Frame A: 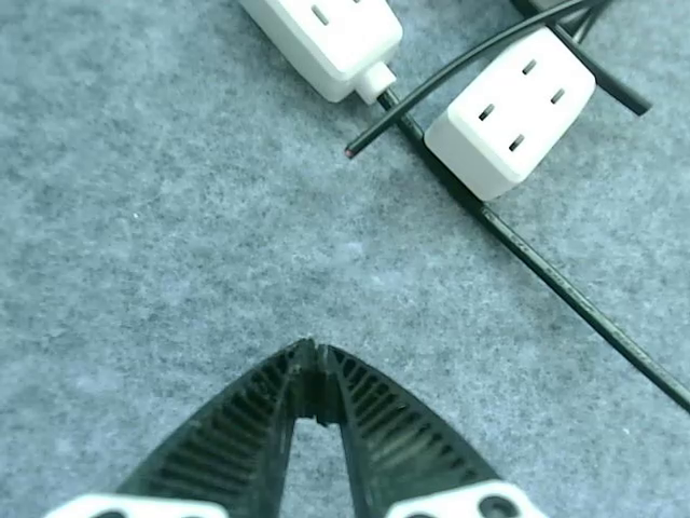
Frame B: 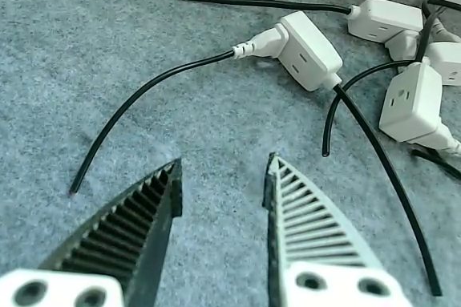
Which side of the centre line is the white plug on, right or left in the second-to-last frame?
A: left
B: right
B
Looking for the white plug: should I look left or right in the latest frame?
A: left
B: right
B
